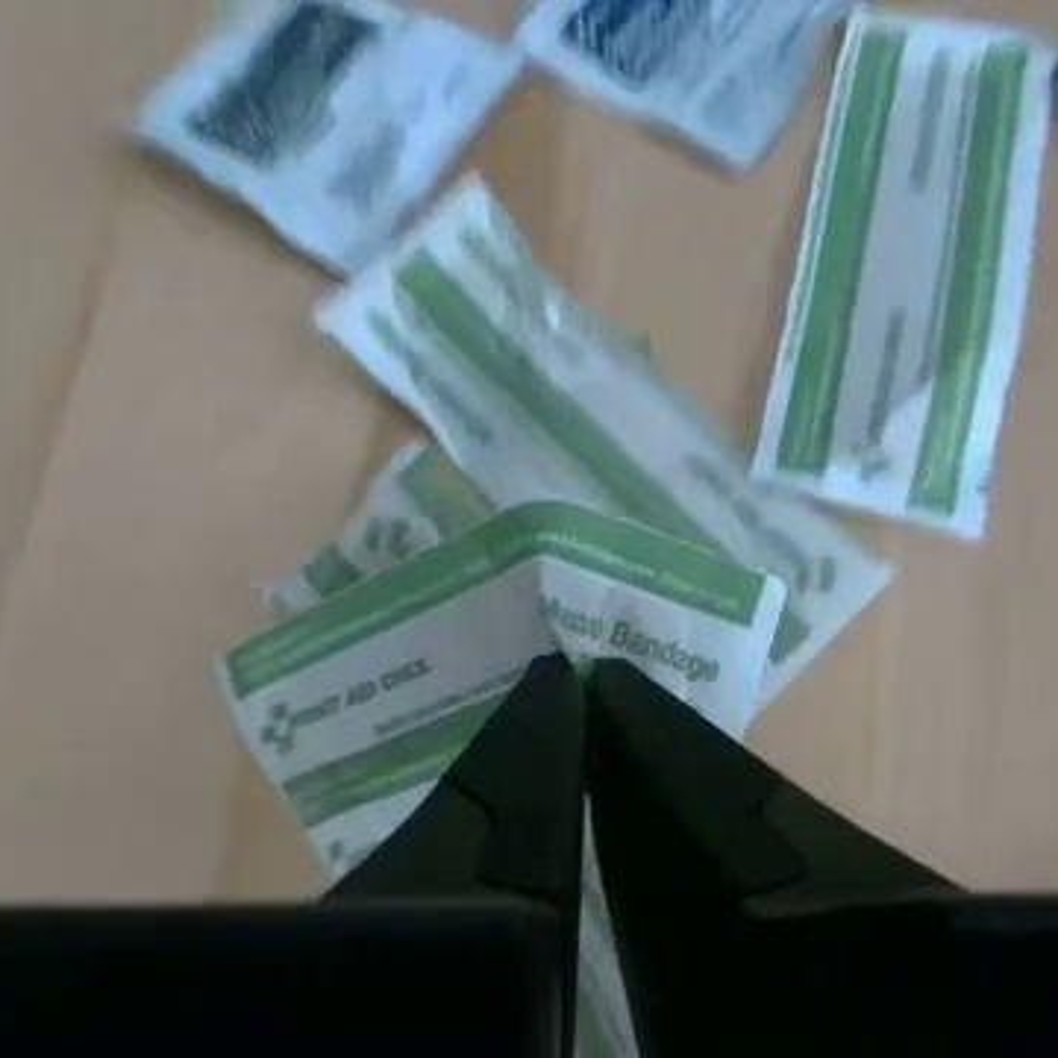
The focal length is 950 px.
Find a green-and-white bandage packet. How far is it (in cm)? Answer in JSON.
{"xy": [906, 312], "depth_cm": 14.7}
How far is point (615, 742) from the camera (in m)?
0.08
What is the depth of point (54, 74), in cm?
17.8
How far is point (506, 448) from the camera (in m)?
0.15
